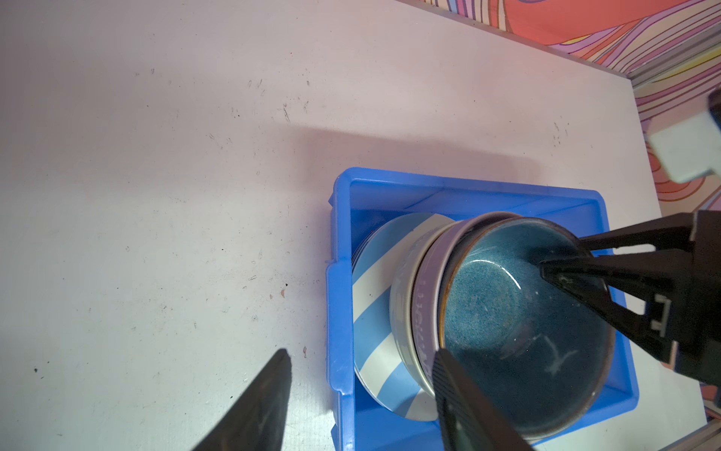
Q: If the image were rotated by four quarter turns, would the teal bowl located at (529, 342) sit on the left or right?
A: left B: right
A: B: right
Q: Suppose two copies of the teal bowl located at (529, 342) slid sideways at the same speed in opposite directions. Which way, left or right, is the one that exits the photo last going?
A: right B: left
A: B: left
